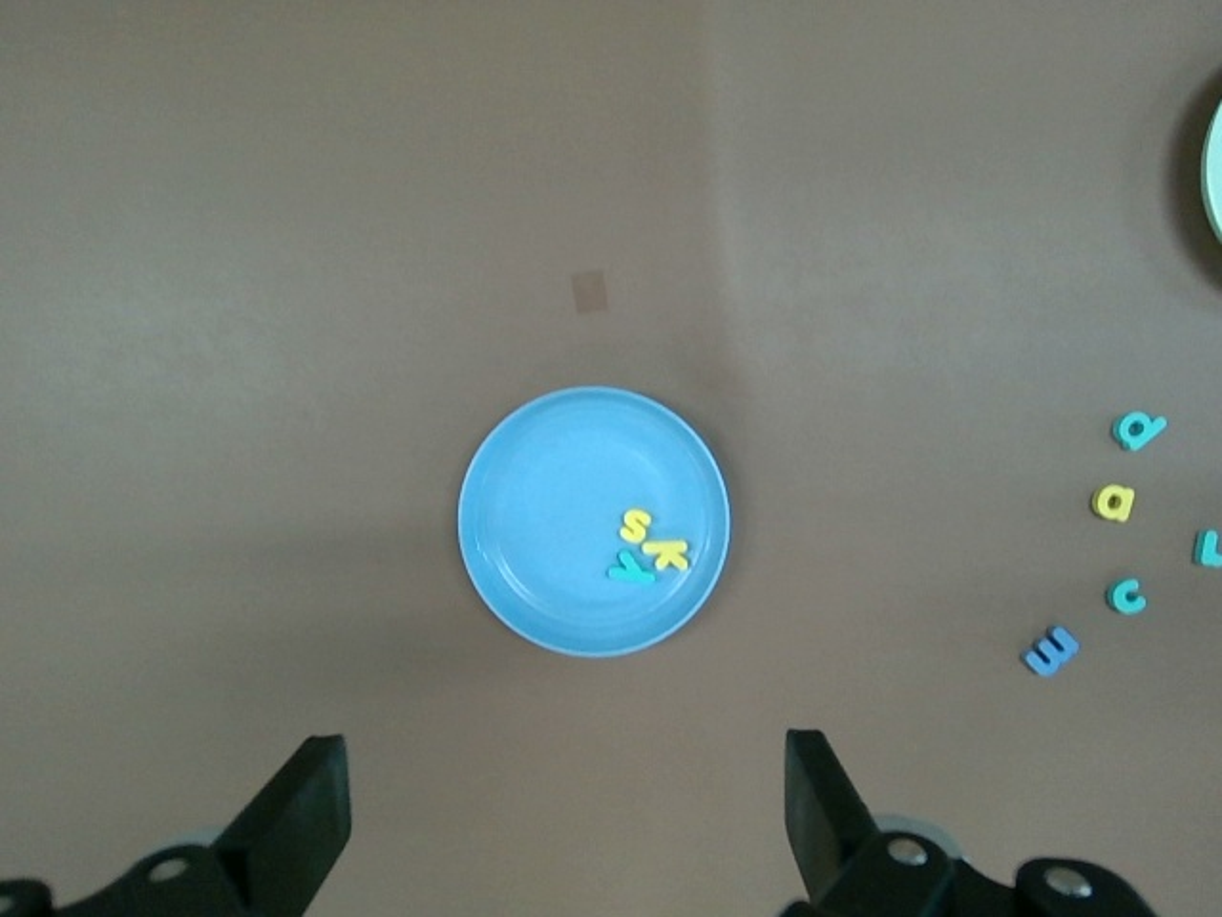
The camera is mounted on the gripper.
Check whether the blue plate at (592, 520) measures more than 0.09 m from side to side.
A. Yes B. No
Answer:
A
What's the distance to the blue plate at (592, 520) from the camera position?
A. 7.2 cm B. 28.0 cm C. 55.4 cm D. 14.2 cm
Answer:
C
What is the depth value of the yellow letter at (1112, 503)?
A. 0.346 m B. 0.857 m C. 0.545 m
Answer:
C
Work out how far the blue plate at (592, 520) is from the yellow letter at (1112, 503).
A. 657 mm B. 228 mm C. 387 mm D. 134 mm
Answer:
C
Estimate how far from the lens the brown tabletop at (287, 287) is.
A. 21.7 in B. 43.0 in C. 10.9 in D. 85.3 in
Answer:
A
